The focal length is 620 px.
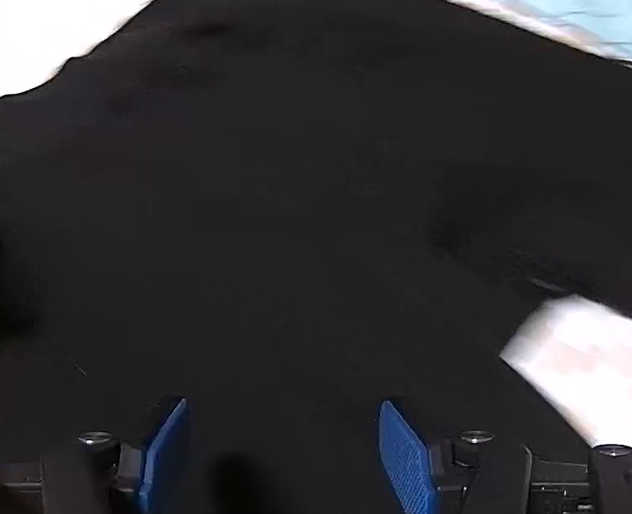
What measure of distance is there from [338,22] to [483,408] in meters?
0.223

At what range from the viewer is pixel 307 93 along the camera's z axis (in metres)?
0.295

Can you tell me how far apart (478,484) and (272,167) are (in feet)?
0.650

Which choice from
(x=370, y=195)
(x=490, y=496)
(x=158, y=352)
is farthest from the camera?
(x=370, y=195)

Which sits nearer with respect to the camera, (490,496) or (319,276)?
(490,496)

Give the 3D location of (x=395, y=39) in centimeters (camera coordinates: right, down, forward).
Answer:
(4.1, -11.2, 31.3)

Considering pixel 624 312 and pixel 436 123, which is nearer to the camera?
pixel 624 312

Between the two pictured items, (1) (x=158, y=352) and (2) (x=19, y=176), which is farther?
(2) (x=19, y=176)

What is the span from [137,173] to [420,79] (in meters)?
0.140

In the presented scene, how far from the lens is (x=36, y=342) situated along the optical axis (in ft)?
0.696

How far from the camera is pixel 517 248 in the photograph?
9.57 inches

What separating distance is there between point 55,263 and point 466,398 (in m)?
0.162

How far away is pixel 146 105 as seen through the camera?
297 millimetres

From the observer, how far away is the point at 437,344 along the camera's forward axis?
205 mm

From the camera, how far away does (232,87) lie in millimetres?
301

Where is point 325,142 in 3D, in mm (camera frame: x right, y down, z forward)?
(4, -50, 273)

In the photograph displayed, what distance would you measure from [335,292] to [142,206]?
0.298ft

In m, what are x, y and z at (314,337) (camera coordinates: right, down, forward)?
(0.000, 0.026, 0.207)

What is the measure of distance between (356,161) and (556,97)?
4.21 inches

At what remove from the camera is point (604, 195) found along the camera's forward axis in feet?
0.829

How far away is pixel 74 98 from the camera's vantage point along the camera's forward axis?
30.7 centimetres

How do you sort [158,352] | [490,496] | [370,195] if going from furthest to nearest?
[370,195] > [158,352] > [490,496]

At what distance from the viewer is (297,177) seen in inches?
10.18
